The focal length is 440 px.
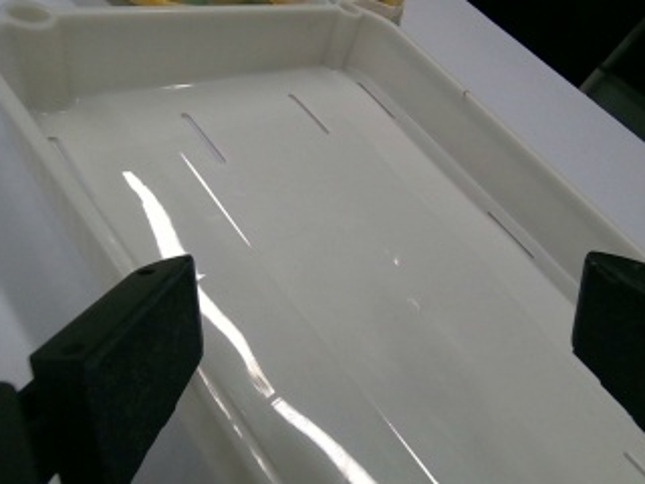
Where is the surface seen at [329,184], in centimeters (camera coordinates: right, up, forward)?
(0.4, 2.8, 21.4)

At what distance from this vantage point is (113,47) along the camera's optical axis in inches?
7.34

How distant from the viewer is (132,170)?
0.180 metres

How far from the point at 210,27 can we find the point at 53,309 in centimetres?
14.2

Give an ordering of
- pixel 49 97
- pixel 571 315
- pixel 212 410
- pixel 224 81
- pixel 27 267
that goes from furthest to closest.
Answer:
pixel 224 81, pixel 571 315, pixel 49 97, pixel 27 267, pixel 212 410

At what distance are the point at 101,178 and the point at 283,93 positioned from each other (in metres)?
0.111

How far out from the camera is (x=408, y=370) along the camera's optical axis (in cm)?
16.6

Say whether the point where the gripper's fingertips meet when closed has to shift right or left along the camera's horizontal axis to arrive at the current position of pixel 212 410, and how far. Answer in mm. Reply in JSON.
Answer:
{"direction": "left", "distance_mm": 38}

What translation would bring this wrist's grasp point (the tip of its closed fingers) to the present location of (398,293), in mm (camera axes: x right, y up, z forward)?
(17, -16, 76)

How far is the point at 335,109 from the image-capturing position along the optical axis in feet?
0.827

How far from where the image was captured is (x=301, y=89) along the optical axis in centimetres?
25.3

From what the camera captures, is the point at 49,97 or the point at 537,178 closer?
the point at 49,97

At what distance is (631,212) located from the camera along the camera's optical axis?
0.996ft

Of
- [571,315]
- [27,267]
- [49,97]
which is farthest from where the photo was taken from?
[571,315]

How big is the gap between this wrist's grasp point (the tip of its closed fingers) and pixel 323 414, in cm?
6.3

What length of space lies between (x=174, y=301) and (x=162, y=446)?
0.065m

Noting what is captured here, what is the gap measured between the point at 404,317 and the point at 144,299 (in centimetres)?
12.5

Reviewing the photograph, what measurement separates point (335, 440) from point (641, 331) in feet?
0.325

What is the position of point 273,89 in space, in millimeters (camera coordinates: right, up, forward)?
(-27, 84, 244)

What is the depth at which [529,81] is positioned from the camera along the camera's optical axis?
38.4 cm

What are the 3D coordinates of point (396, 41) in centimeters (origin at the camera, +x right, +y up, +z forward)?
(4.5, 12.1, 26.0)

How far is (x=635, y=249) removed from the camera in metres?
0.199

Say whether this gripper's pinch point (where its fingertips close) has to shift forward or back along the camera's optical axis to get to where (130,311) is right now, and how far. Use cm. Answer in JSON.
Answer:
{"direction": "back", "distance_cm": 4.0}

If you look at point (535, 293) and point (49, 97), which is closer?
point (49, 97)

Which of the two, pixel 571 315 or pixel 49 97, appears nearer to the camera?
pixel 49 97

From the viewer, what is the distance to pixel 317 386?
151 mm

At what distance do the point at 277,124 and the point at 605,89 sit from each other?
4.616 ft
